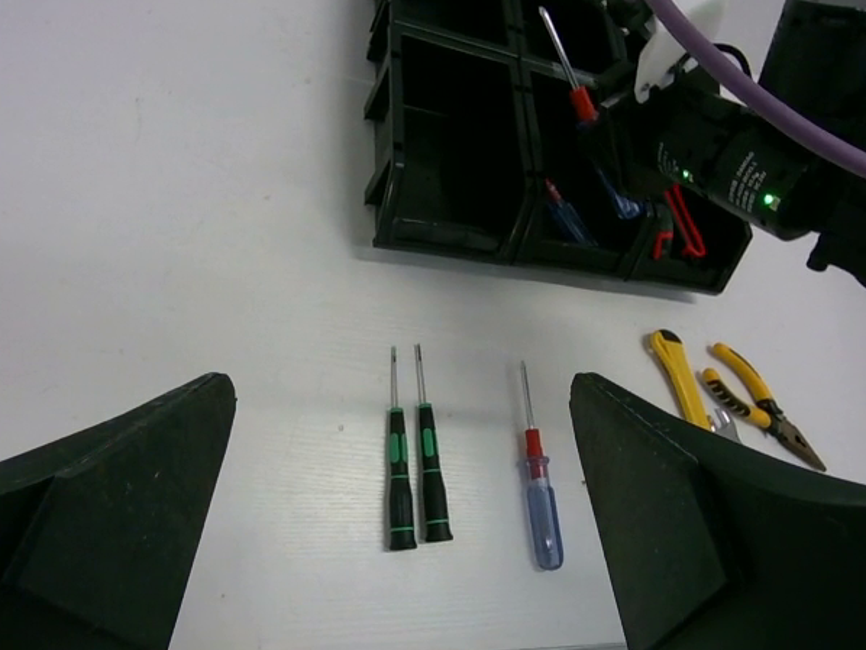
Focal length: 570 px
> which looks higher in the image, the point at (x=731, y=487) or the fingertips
The fingertips.
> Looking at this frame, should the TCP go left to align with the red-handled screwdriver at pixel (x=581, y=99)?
No.
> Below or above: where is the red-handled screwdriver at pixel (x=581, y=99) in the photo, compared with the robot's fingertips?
Above.
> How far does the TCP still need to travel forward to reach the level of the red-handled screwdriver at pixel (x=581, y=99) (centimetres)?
28.2 cm.
